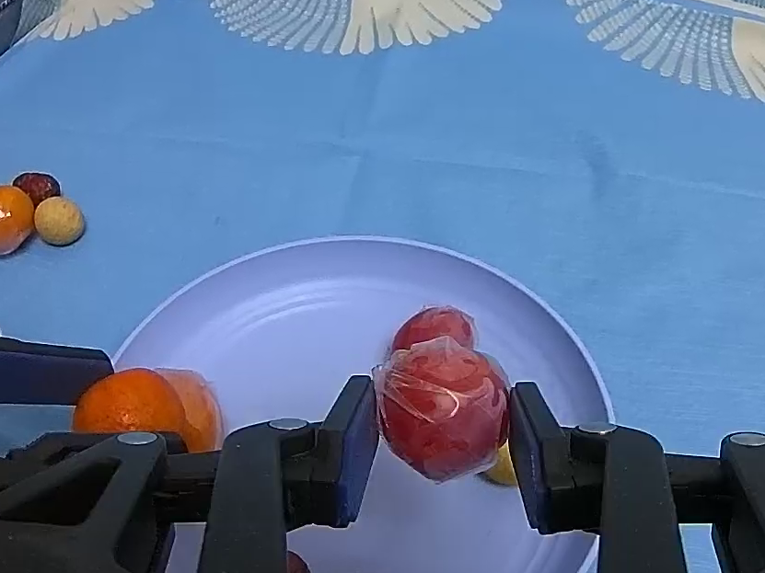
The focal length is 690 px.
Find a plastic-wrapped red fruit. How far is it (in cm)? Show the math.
Position in the image: (442, 415)
Edge pixels: (408, 342), (481, 471)
Apparent size = √((481 − 408)² + (471 − 342)²) = 148 px
True size ≈ 3.1 cm
Distance from the camera = focal length × true size ÷ apparent size = 690 × 3.1 ÷ 148 = 14.5 cm
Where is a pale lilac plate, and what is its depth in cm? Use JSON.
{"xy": [285, 300], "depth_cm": 30.8}
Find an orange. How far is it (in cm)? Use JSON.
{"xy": [129, 401], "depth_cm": 18.3}
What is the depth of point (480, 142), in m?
0.408
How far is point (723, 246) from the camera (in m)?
0.350
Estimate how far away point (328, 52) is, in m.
0.481
